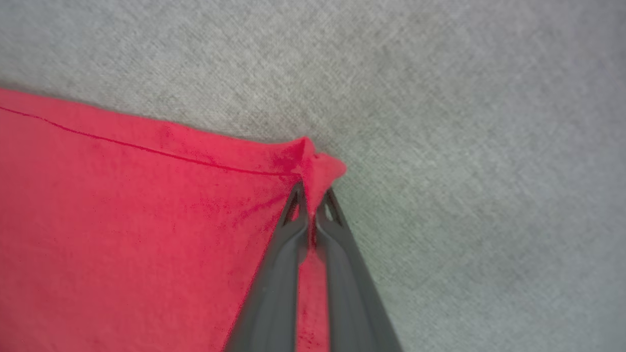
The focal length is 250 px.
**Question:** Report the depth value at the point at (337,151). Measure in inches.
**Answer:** Approx. 4.0 inches.

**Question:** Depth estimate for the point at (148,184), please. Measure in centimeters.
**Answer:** Approx. 10.1 centimeters.

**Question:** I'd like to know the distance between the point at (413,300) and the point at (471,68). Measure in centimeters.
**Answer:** Approx. 10.9 centimeters.

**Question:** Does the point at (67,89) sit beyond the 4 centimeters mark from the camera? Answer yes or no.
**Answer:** Yes.

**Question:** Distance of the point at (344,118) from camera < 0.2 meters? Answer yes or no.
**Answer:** Yes.

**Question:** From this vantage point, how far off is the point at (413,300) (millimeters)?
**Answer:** Approx. 124 millimeters.

